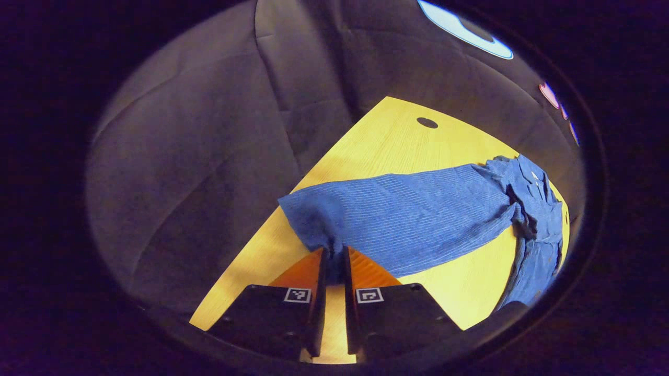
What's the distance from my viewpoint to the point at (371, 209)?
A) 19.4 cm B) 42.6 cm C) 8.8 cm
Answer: A
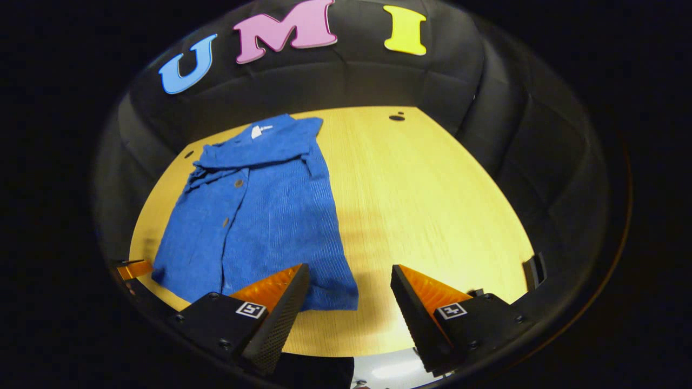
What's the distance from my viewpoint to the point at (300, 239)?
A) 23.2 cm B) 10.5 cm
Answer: A
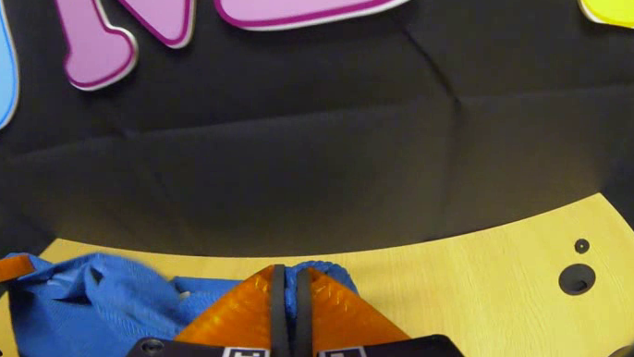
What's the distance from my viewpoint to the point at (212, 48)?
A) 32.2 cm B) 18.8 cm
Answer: B
